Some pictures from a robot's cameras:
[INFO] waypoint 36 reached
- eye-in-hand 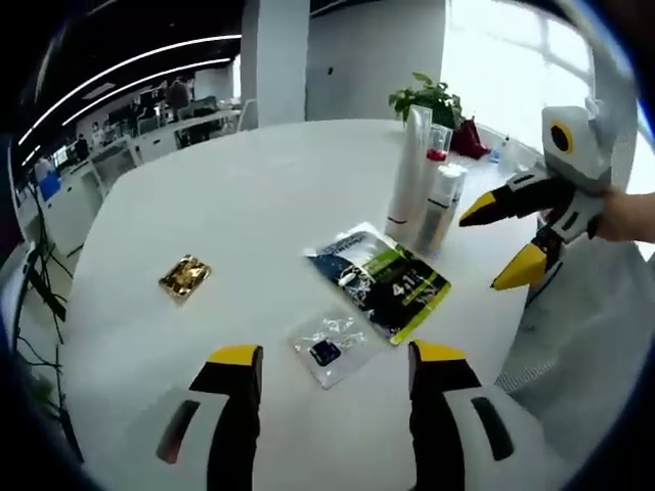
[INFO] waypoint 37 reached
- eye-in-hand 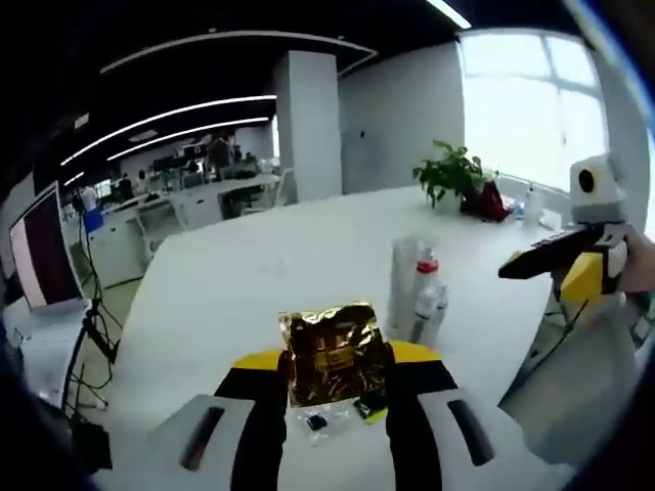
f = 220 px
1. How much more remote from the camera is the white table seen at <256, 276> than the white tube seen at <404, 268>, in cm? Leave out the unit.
26.2
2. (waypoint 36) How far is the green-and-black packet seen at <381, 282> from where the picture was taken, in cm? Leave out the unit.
24.4
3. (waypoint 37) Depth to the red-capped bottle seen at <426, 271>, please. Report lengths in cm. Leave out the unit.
31.0
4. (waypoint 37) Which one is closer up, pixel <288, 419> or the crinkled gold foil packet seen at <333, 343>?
crinkled gold foil packet seen at <333, 343>
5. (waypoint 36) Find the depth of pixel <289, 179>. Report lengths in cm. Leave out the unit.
45.0
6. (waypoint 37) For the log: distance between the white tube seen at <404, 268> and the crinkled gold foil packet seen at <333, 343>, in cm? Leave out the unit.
19.8
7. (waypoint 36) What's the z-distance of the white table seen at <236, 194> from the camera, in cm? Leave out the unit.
39.3
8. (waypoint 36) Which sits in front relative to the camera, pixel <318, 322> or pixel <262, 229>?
pixel <318, 322>
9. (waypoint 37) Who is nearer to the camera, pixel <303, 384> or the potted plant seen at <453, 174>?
pixel <303, 384>
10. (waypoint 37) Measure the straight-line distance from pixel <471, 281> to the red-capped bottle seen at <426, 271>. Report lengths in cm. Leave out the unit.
25.8
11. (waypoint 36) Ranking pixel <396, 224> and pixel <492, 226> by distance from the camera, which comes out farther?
pixel <492, 226>
